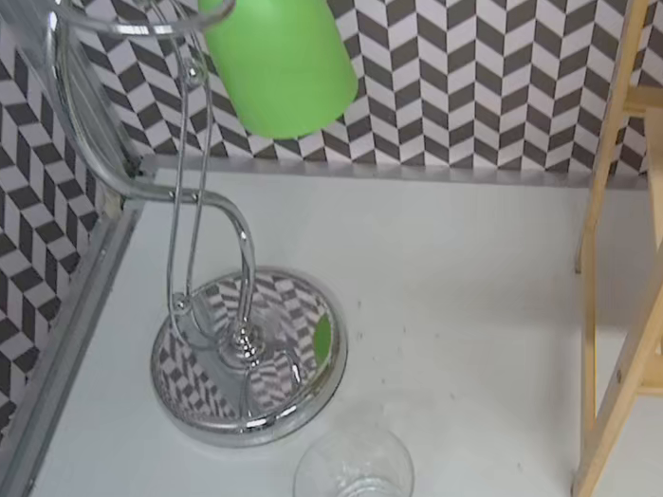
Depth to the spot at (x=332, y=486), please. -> 454 millimetres
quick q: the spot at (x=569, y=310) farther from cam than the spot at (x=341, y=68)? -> yep
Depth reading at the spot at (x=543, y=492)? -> 437 millimetres
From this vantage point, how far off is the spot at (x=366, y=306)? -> 562 millimetres
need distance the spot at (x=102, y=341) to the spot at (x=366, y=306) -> 221 millimetres
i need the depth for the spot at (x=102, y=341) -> 589 millimetres
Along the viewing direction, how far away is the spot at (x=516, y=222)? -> 594 millimetres
